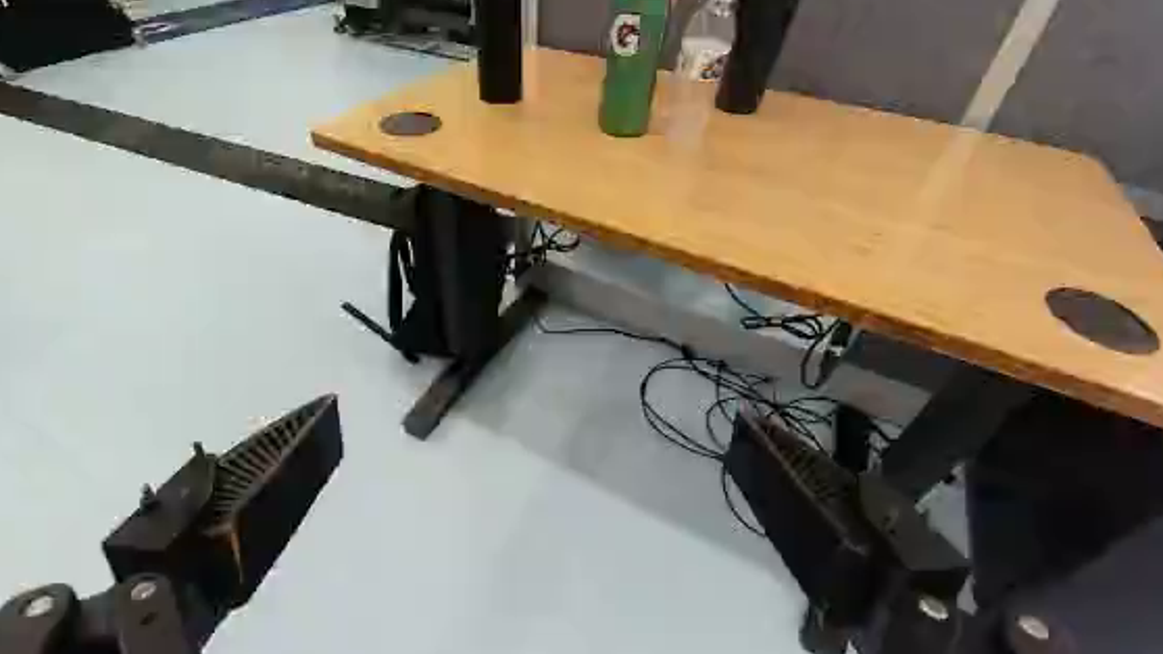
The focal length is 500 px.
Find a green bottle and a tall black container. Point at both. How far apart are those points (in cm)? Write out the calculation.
Green bottle: at (632, 65), depth ≈ 65.3 cm
Tall black container: at (501, 30), depth ≈ 72.8 cm
Gap in the image plane ≈ 19.9 cm
Depth gap = 72.8 - 65.3 = 7.5 cm
Total distance = √(gap in the image plane² + depth gap²) = √(19.9² + 7.5²) = 21.3 cm
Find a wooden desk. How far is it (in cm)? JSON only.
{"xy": [849, 213], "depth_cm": 58.0}
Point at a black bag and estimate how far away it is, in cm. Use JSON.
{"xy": [453, 273], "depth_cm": 103.2}
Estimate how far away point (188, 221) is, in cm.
170.2
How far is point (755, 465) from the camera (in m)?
0.16
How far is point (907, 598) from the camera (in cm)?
10.4
